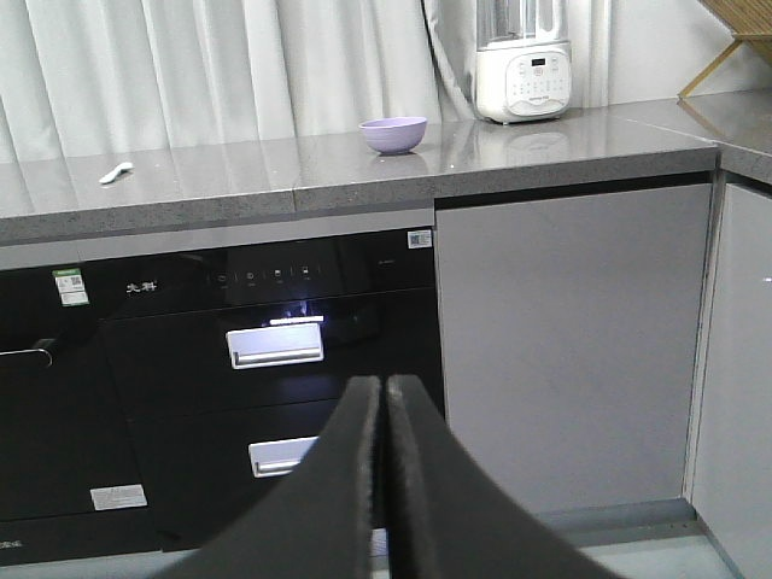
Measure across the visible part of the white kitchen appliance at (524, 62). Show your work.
Real size ≈ 21.2 cm
Endpoints: (477, 62), (569, 62)
Apparent size = 569 - 477 = 92 px
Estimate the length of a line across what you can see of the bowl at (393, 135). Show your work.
Real size ≈ 11.1 cm
Endpoints: (364, 135), (422, 135)
Apparent size = 422 - 364 = 58 px
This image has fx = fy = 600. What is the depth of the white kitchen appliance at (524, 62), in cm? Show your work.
Distance from the camera = focal length * real size / apparent size = 600 * 21.2 / 92 = 138.3 cm
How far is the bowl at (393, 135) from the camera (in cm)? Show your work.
Distance from the camera = focal length * real size / apparent size = 600 * 11.1 / 58 = 114.8 cm
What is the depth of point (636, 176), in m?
0.987
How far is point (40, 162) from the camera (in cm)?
152.9
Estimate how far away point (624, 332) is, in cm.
109.8
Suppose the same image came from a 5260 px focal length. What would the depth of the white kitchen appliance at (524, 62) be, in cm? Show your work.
Distance from the camera = focal length * real size / apparent size = 5260 * 21.2 / 92 = 1212.1 cm
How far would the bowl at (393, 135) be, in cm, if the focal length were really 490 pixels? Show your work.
Distance from the camera = focal length * real size / apparent size = 490 * 11.1 / 58 = 93.8 cm
